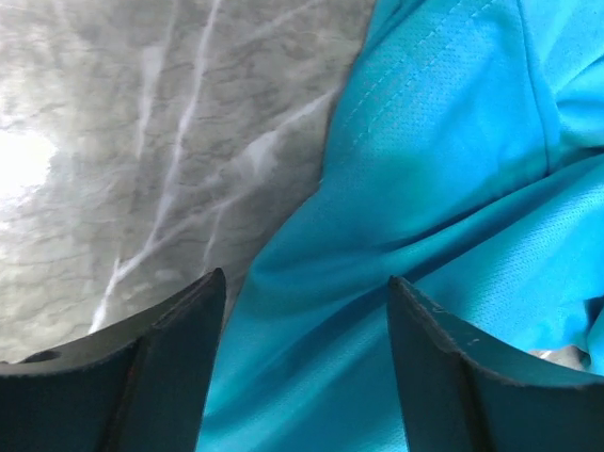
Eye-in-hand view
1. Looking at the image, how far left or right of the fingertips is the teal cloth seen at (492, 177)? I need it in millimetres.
77 mm right
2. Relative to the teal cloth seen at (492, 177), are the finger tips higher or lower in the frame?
lower
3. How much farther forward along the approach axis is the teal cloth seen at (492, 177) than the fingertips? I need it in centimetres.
4.9 cm
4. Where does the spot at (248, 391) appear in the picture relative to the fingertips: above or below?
below
